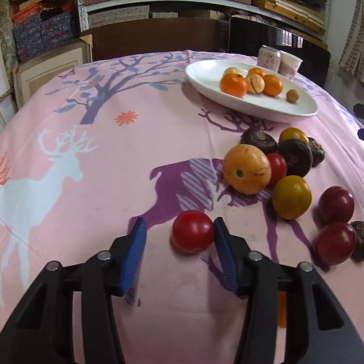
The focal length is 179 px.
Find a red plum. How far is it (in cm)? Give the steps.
Location: (193, 231)
Opposite edges: (171, 232), (214, 232)
Size in the image = 214 − 171 = 43 px
Physical size ≈ 2.8 cm
Distance = focal length × physical size ÷ size in the image = 179 × 2.8 ÷ 43 = 11.7 cm
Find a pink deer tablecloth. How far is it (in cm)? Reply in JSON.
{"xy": [65, 219], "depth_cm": 12.9}
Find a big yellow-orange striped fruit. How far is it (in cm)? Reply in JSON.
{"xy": [247, 169], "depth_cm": 13.2}
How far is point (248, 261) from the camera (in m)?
0.073
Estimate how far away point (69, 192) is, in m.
0.148
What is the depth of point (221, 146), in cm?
19.2
